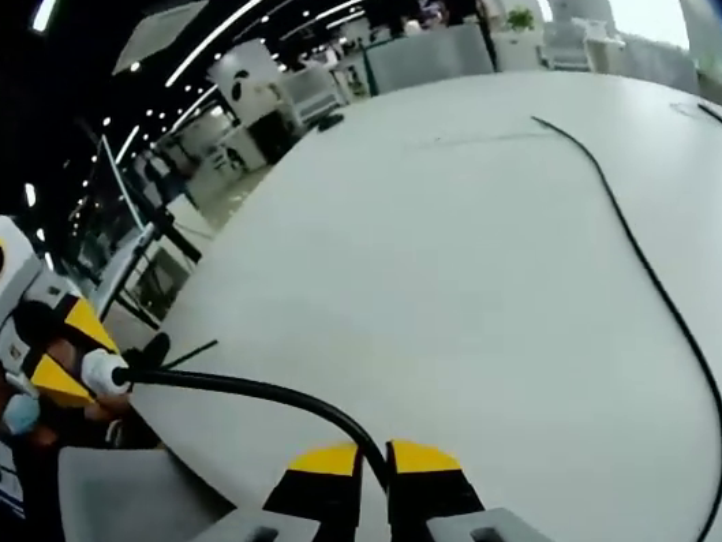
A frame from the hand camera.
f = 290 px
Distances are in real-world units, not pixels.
Prompt: how far between the spot at pixel 194,310 and the spot at pixel 152,396
Tell me briefly.
Response: Around 6.9 inches.

Prompt: How far do you reckon the spot at pixel 313,305 is from the spot at pixel 500,324? Tell me briefly.
Response: I'd say 7.9 inches.

Prompt: For this image, determine the depth of the spot at pixel 197,116. Tell me briefly.
Response: Around 179.2 inches.

Prompt: From the camera, how far is the spot at pixel 194,310? Tell me briefly.
Response: 18.0 inches or so.

Prompt: What's the camera depth reading for the spot at pixel 350,325? Tell me briefly.
Response: 10.9 inches, roughly.

Prompt: Estimate depth: the spot at pixel 485,343. Tell me briefly.
Response: I'd say 8.0 inches.

Prompt: the spot at pixel 500,324 vs the spot at pixel 313,305, which is further away
Tell me briefly.
Response: Farther: the spot at pixel 313,305

